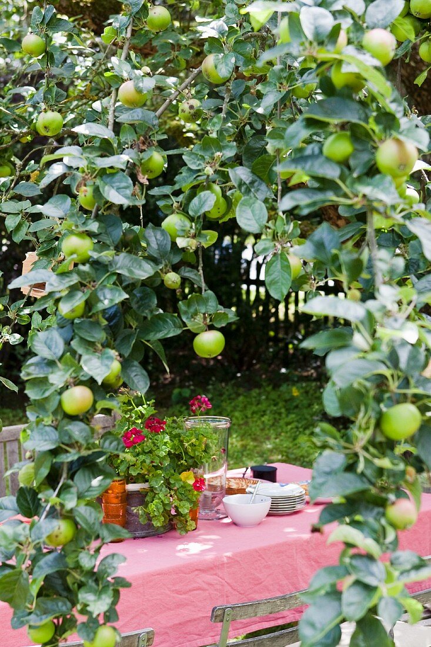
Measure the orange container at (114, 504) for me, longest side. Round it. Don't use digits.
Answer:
seventeen centimetres
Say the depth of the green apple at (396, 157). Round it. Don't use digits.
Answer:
one hundred eighty-seven centimetres
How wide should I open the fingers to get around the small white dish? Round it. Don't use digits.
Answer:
twelve centimetres
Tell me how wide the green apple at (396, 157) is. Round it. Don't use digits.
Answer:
seven centimetres
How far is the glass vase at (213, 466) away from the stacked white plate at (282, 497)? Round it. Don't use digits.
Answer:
twenty-two centimetres
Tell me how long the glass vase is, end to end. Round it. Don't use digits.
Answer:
thirty-one centimetres
